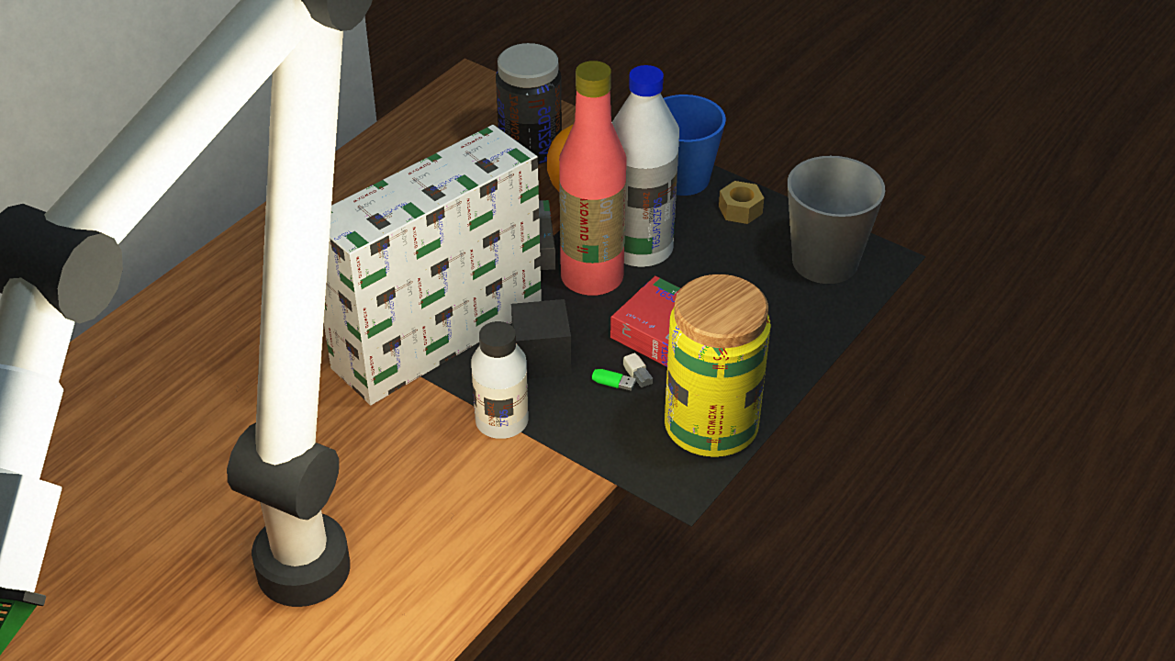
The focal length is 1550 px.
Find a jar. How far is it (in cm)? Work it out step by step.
Pixel: (530, 96)
Opposite edges: (497, 103), (561, 103)
Apparent size = 561 - 497 = 64 px
Real size: about 6.4 cm
Distance from the camera = focal length * real size / apparent size = 1550 * 6.4 / 64 = 155.0 cm
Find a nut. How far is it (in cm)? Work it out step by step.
Pixel: (741, 202)
Opposite edges: (719, 198), (763, 206)
Apparent size = sqrt((763 - 719)^2 + (206 - 198)^2) = 45 px
Real size: about 4.3 cm
Distance from the camera = focal length * real size / apparent size = 1550 * 4.3 / 45 = 148.1 cm
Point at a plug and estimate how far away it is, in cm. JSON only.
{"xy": [637, 370], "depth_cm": 136.4}
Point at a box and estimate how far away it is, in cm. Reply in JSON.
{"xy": [430, 261], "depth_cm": 129.8}
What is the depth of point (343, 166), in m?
1.59
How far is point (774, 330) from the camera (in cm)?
141.7
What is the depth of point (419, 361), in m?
1.36
